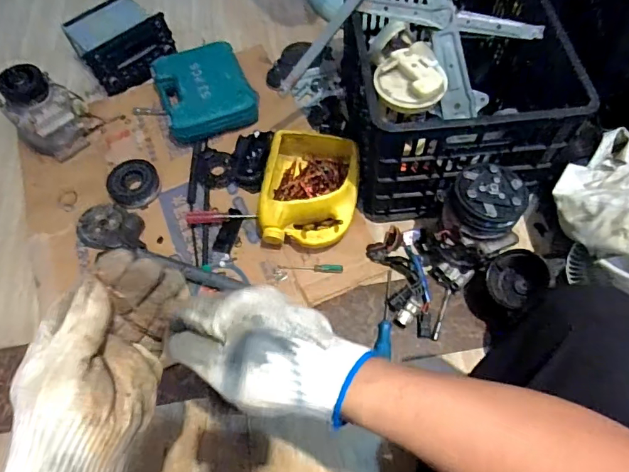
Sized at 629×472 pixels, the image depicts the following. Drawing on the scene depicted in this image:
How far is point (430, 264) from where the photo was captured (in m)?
0.871

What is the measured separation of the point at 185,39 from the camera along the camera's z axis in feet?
4.089

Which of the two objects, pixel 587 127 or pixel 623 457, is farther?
pixel 587 127

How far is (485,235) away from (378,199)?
220mm

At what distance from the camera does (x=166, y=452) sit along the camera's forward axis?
73.1 centimetres

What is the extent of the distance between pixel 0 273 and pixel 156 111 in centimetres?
49.1

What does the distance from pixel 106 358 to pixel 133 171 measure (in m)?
0.733

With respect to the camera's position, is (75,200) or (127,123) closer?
(75,200)

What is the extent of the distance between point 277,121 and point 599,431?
90.8 cm

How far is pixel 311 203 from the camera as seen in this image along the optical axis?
0.843m

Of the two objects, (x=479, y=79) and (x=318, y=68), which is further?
(x=318, y=68)

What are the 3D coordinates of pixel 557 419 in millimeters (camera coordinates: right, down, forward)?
(144, 109, 269)

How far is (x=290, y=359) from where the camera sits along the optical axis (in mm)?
279

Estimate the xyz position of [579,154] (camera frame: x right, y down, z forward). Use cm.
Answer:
(49.3, -15.2, 84.6)

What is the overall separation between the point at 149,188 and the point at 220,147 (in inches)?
6.99

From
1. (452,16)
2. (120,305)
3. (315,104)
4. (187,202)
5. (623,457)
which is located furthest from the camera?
(315,104)

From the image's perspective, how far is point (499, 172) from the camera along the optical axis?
2.377 feet

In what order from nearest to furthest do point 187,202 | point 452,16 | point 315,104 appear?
point 452,16 < point 187,202 < point 315,104

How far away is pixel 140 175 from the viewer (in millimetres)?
977

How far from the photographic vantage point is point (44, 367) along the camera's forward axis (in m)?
0.282

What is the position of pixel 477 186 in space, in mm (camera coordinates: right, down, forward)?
(256, -78, 716)

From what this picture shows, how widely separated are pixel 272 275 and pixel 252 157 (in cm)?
25.4

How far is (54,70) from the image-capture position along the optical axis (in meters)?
1.255
